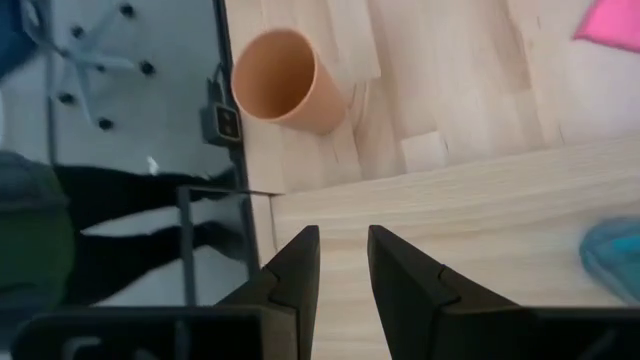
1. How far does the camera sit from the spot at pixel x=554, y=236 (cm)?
26.8 cm.
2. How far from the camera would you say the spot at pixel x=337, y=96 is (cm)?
34.9 cm.
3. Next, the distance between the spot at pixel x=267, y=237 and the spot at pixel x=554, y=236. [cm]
29.5 cm.
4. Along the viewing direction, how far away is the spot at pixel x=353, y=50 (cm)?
39.2 cm.
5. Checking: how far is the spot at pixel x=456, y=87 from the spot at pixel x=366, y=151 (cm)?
11.7 cm.
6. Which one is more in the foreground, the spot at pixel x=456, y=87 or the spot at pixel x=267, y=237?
The spot at pixel x=456, y=87.
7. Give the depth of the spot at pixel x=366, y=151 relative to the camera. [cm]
37.4 cm.
